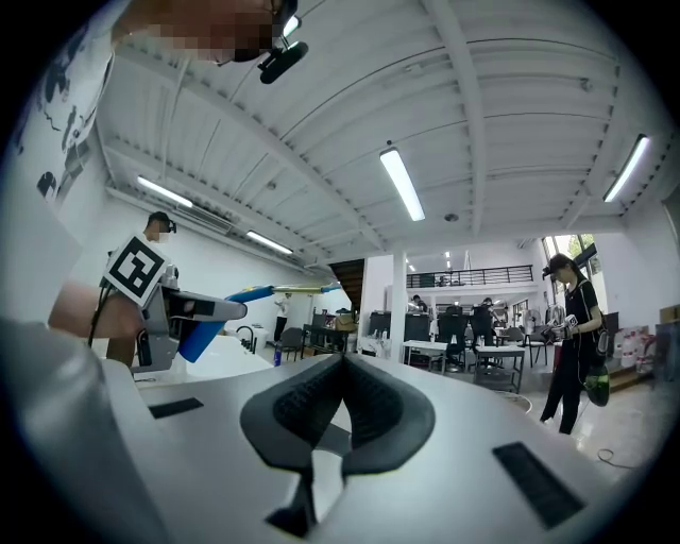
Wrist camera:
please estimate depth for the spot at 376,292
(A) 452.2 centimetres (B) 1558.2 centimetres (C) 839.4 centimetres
A
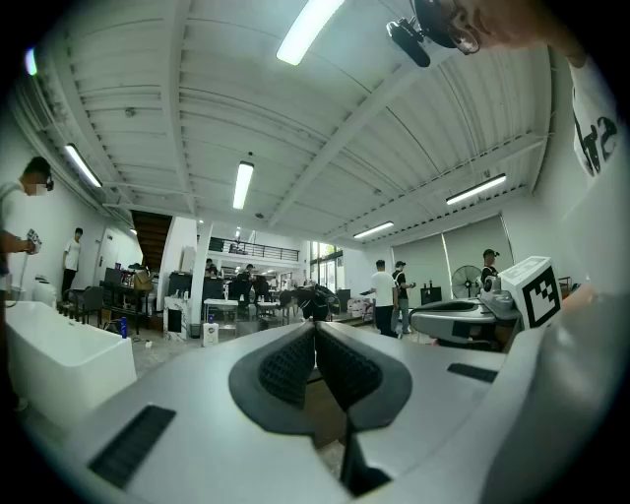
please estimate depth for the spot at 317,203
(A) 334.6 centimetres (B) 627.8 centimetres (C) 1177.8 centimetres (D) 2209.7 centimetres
A
